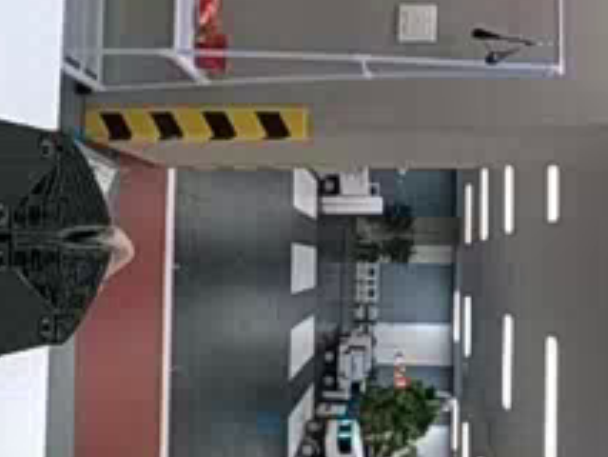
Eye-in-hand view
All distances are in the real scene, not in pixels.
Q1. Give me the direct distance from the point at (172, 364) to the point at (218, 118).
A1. 165 cm

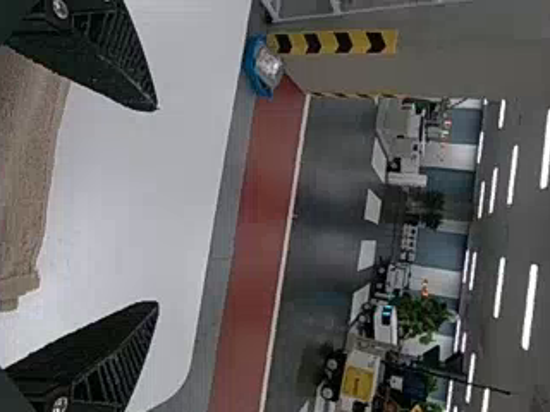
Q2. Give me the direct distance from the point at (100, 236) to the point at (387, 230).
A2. 1013 cm

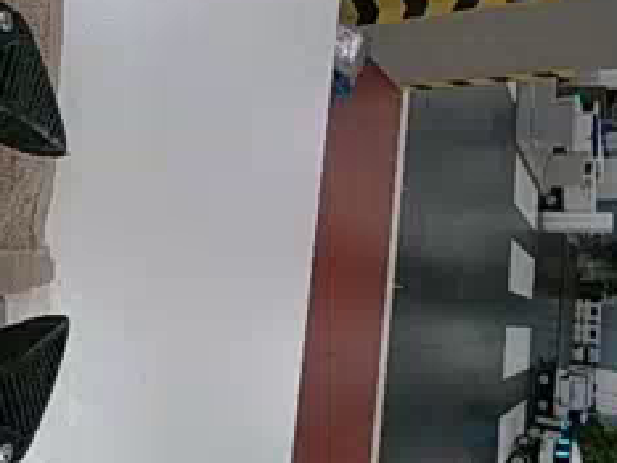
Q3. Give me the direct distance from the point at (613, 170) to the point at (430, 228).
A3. 1158 cm

